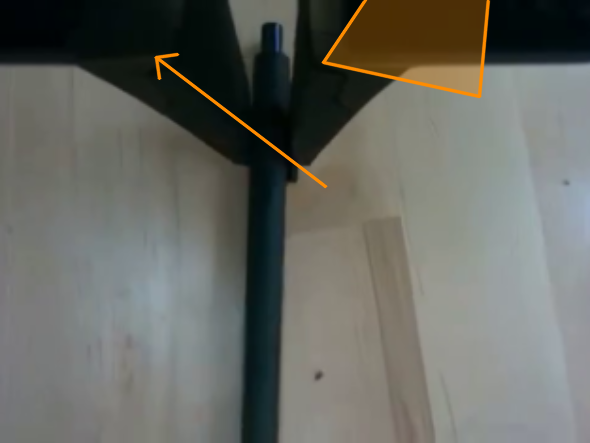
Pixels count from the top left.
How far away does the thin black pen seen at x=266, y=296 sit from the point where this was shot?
0.092 metres
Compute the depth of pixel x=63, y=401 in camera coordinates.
0.092 metres
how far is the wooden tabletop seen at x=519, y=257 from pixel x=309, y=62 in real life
0.080 metres
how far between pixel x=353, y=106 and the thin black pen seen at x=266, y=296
0.047 metres
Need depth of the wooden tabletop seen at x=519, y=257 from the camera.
0.103 metres
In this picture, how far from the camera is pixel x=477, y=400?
0.099 metres
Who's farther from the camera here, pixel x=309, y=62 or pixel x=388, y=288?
pixel x=388, y=288
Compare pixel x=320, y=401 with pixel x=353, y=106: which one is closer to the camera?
pixel x=353, y=106
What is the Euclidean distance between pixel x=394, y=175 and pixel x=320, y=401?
0.059 metres
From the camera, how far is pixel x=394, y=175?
0.103 metres
